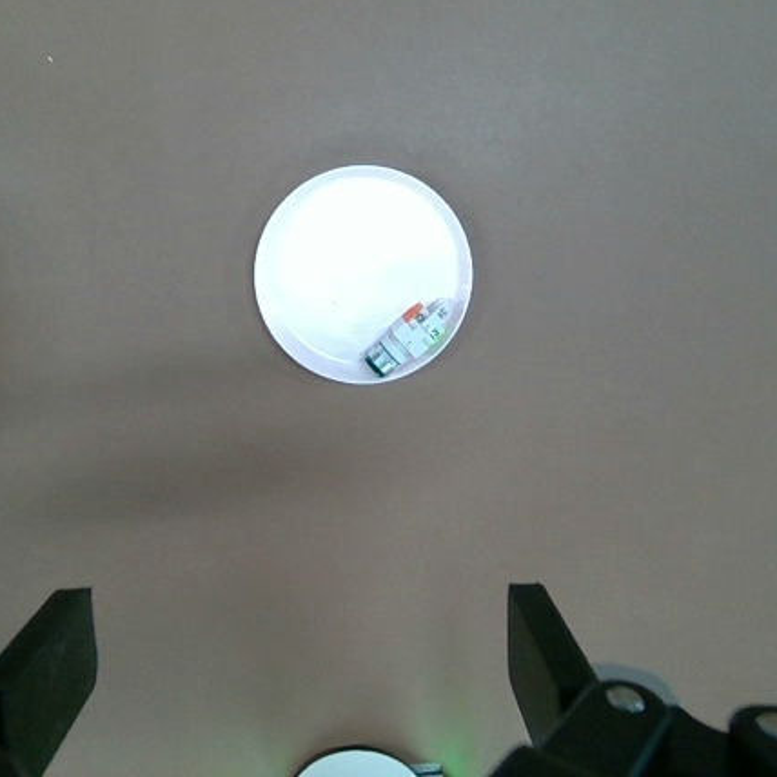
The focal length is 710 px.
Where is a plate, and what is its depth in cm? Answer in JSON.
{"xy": [365, 242], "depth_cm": 60.2}
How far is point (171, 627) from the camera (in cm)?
66.6
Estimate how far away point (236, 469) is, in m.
0.640
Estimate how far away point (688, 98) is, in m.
0.588
